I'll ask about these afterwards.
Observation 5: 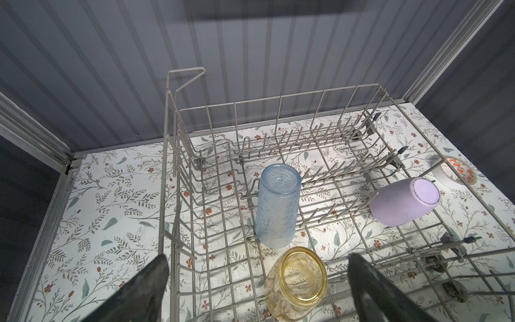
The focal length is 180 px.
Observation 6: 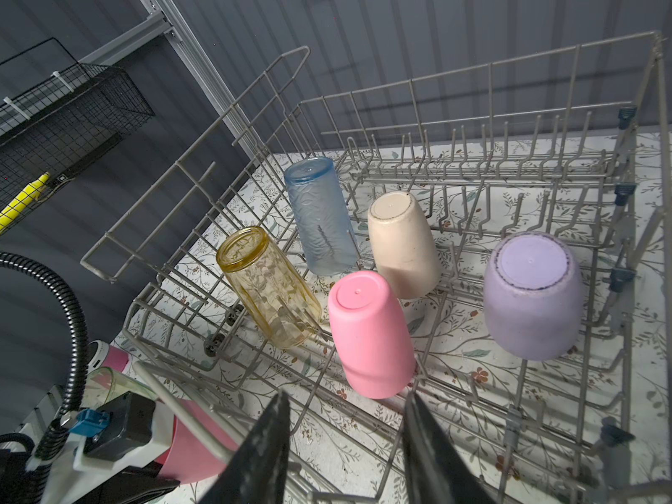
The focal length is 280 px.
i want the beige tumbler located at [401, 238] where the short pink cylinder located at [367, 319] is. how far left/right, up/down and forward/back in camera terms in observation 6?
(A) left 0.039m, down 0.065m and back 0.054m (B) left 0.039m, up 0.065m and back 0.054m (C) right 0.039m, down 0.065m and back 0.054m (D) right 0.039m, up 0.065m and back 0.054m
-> A
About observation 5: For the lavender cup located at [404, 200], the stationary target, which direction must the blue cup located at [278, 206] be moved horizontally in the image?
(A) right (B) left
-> A
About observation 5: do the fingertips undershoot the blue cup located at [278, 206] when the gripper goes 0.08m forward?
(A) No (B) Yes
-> B
